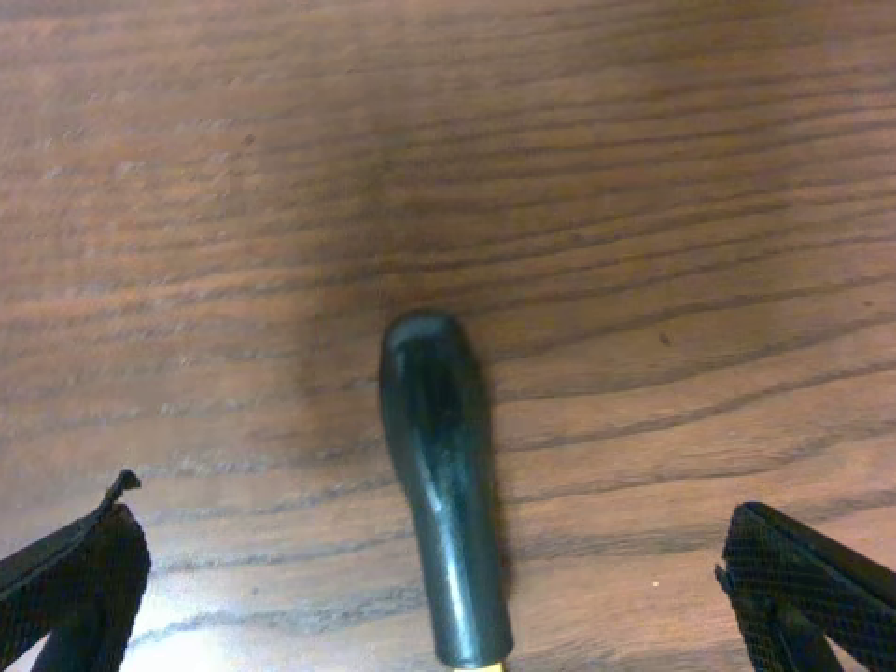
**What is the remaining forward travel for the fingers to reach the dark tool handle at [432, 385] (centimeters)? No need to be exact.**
4

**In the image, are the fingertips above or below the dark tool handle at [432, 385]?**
below

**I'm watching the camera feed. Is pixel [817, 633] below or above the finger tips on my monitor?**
below

